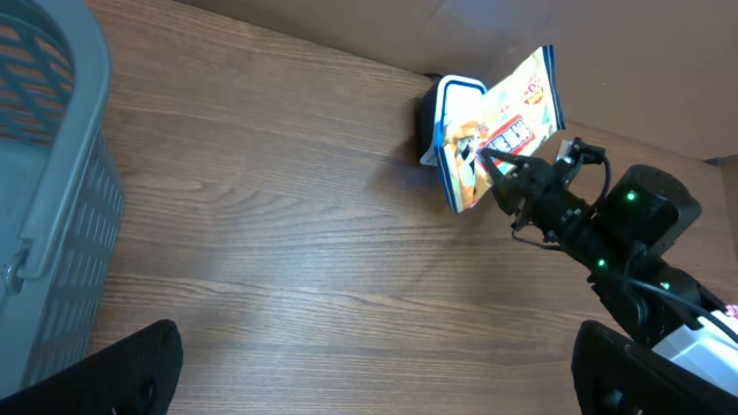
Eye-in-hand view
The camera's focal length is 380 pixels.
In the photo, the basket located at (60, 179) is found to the left of the gripper.
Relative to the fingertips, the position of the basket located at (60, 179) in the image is higher.
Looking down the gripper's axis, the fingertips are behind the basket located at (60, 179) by 11.0 centimeters.
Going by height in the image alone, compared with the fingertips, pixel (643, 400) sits lower.
